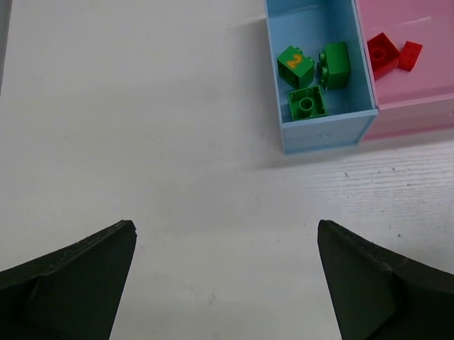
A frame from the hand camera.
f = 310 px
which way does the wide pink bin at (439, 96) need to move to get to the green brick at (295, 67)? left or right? left
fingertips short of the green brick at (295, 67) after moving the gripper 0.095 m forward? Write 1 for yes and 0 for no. 1
